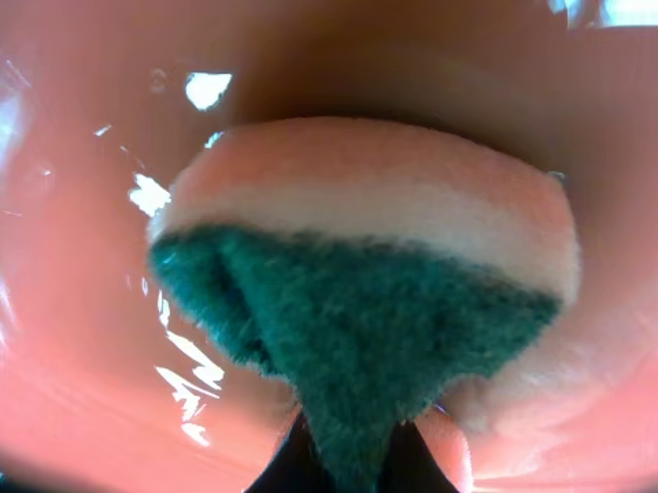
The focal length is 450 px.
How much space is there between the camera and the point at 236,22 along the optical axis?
0.063 m

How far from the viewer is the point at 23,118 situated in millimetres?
77

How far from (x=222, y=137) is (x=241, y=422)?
3.23 inches

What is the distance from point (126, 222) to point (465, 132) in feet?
0.210

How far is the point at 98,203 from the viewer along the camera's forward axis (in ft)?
0.280

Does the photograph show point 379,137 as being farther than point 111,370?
No

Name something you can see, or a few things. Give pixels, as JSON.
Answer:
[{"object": "sponge", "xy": [365, 288]}]

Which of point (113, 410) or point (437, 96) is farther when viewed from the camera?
point (113, 410)

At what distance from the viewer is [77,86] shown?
72 mm

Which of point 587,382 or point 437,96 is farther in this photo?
point 587,382

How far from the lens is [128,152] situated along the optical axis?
7.8cm

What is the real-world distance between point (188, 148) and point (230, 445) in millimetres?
93

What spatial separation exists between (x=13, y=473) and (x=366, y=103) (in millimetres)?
181

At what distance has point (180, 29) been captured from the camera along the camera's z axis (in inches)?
2.54

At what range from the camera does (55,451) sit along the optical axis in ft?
0.485

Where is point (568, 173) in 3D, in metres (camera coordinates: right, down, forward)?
(0.037, -0.011, 0.066)

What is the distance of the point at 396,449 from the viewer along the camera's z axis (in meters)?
0.064

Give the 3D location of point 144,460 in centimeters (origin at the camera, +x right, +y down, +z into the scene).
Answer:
(-5.9, 6.9, 14.5)
